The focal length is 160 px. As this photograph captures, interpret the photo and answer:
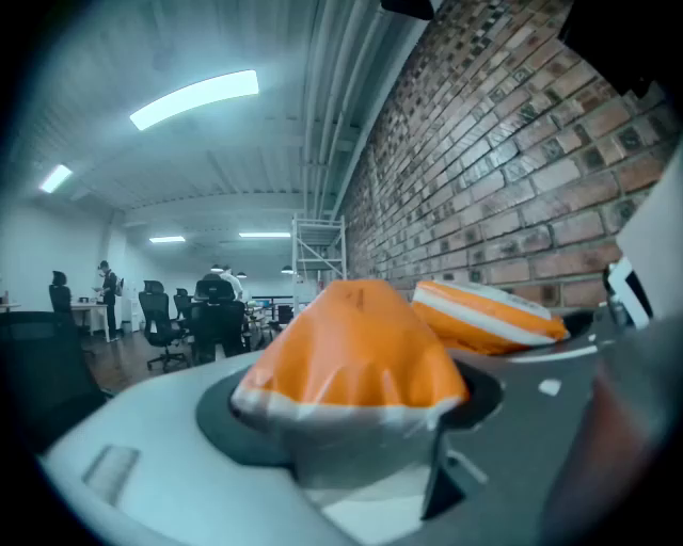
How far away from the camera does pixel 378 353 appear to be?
56mm

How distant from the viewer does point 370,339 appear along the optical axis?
0.199 ft

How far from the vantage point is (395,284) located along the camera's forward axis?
1.035m

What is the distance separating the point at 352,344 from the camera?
5.9cm
